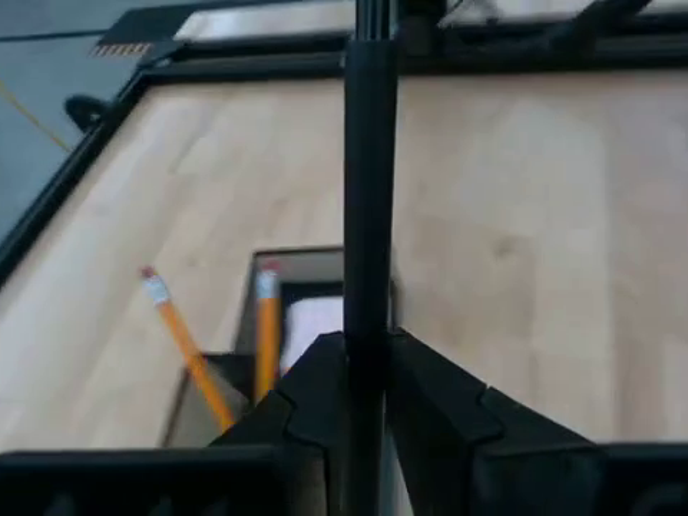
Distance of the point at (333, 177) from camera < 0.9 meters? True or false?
True.

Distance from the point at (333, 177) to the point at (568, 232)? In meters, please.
0.212

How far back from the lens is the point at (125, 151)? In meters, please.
0.550

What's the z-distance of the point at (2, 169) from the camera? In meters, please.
2.313

